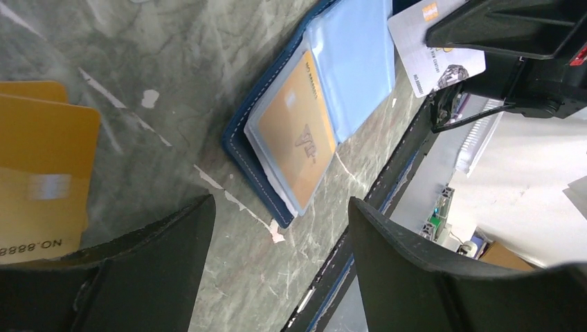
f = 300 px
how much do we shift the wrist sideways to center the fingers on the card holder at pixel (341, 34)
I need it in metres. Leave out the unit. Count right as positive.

0.033

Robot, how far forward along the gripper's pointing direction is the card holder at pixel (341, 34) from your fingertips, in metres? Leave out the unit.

0.086

